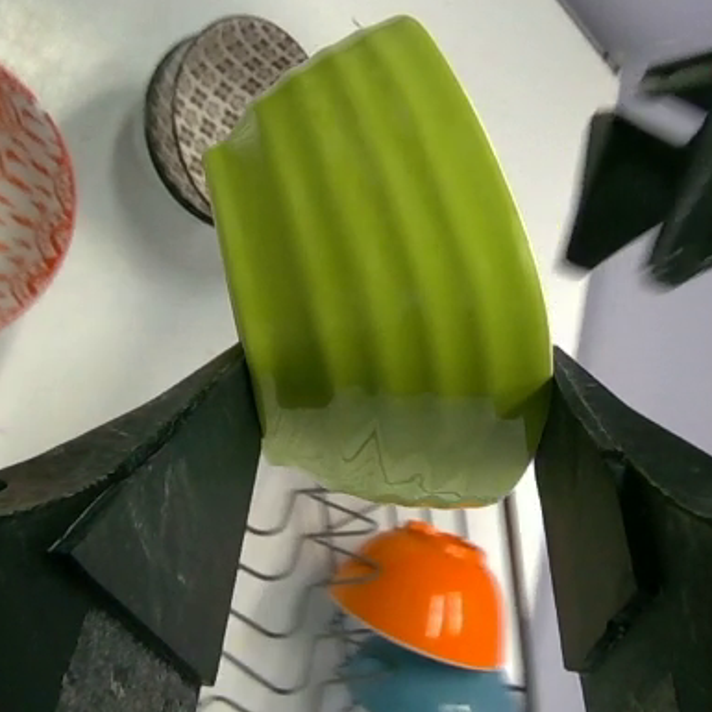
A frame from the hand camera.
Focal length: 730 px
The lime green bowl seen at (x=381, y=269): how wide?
52 mm
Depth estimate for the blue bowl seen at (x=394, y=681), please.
418 mm
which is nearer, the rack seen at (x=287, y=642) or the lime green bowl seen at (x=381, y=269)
the lime green bowl
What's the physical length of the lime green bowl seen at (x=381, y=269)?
92 mm
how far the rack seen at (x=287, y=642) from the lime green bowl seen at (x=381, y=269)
435 mm
